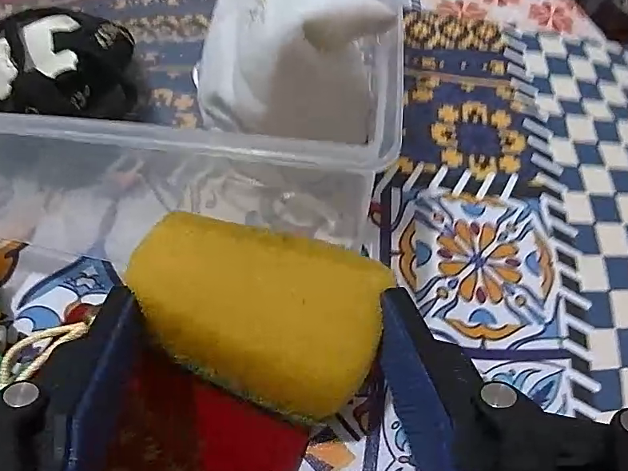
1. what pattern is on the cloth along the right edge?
It has a blue and white checkered pattern.
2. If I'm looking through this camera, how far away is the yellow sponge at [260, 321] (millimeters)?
110 mm.
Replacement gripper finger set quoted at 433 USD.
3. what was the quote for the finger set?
433 USD
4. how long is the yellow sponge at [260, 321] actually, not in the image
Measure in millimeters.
64 mm.
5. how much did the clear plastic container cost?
Can't tell, nothing in the photo shows its price.
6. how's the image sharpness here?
It's a bit soft and grainy, with no really crisp detail.
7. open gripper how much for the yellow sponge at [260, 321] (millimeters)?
42 mm.
